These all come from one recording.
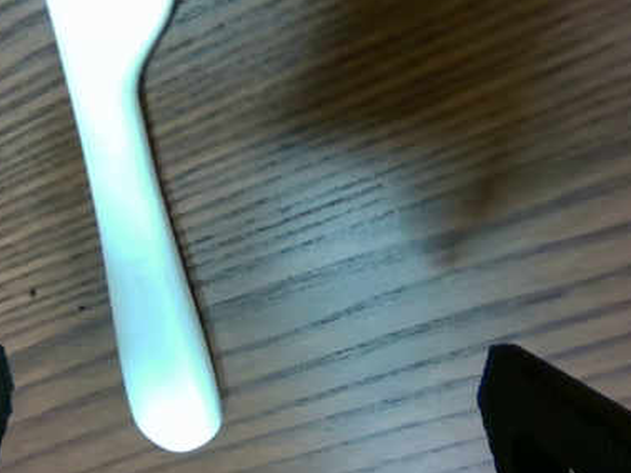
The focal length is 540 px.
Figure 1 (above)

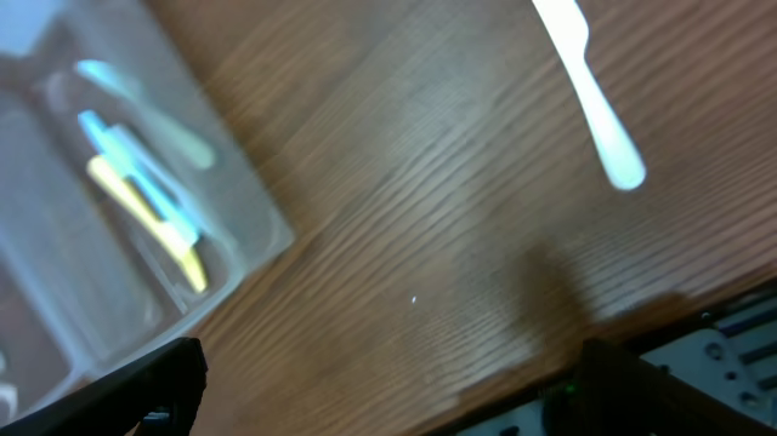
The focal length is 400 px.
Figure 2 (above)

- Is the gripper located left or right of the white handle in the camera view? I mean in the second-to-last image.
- Right.
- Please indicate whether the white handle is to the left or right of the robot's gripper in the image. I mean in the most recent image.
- Right.
